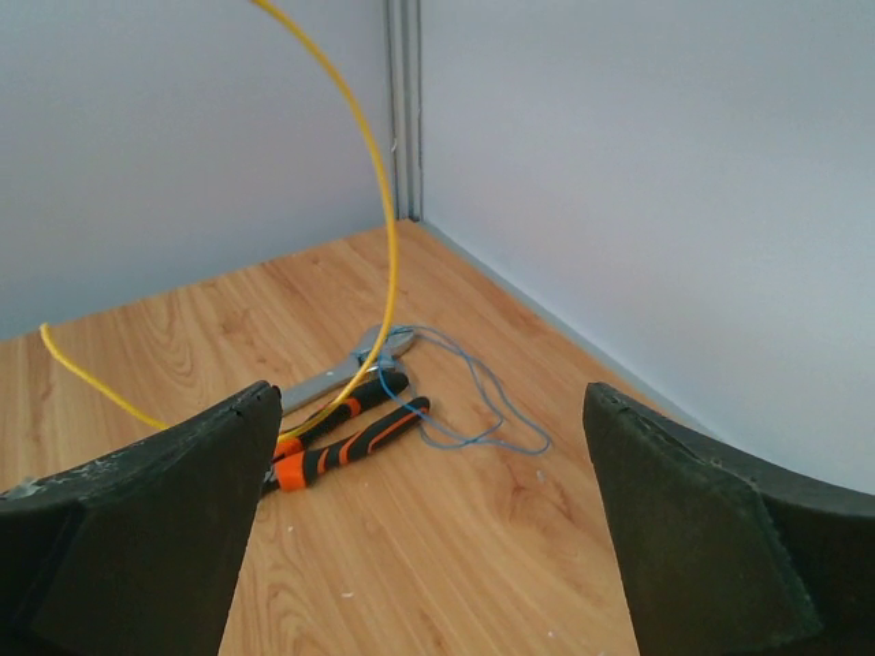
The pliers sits 270 mm from the gripper's fingertips.
